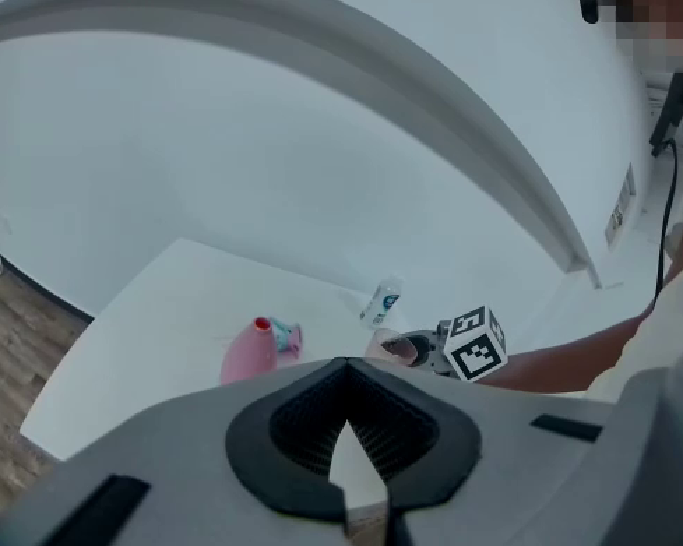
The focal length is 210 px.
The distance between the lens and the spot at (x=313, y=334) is 50.2 centimetres.
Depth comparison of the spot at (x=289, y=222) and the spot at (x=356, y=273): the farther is the spot at (x=356, y=273).
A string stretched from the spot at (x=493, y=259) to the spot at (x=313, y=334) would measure 87.1 centimetres.
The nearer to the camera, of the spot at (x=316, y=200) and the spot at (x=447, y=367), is the spot at (x=447, y=367).
